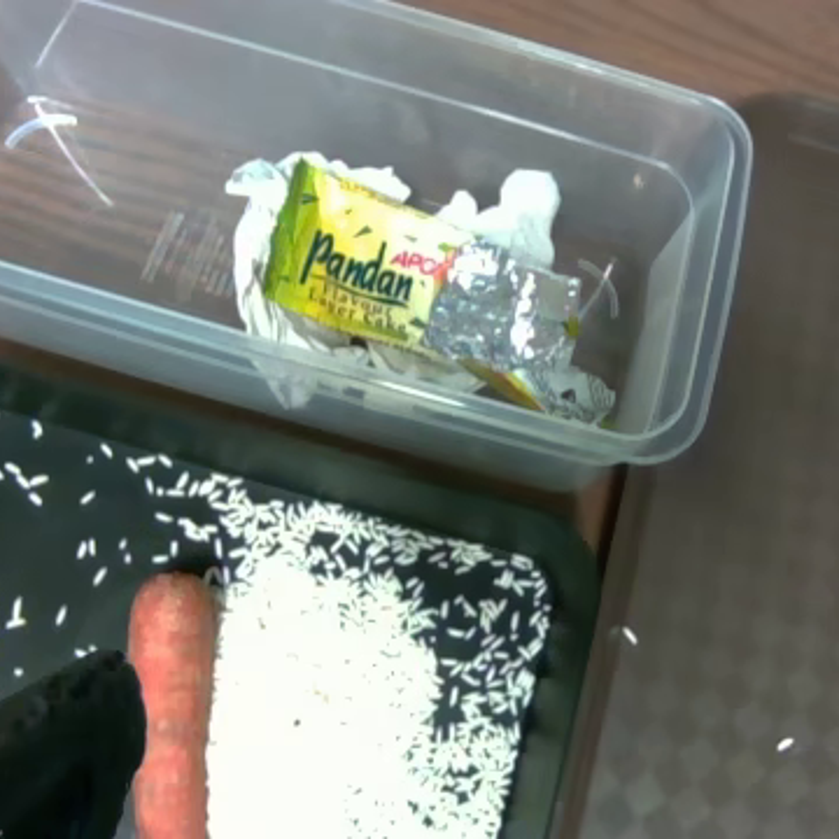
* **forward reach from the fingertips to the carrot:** 4.9 inches
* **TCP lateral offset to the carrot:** 4.2 inches left
